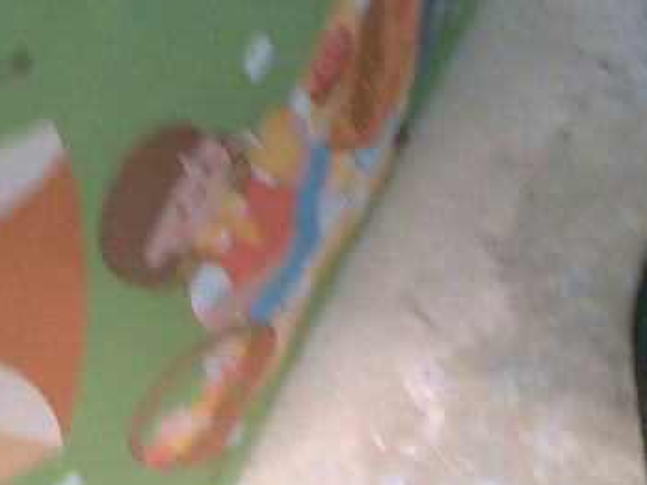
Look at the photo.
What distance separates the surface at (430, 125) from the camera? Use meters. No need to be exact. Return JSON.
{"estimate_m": 0.20}
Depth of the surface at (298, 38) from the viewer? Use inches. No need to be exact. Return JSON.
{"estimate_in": 5}
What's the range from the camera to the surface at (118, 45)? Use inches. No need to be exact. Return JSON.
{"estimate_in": 4}
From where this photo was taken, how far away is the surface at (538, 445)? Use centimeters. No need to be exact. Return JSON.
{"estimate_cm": 17}
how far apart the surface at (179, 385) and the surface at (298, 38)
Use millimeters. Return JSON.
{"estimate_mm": 74}
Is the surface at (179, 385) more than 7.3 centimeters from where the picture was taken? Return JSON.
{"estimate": true}
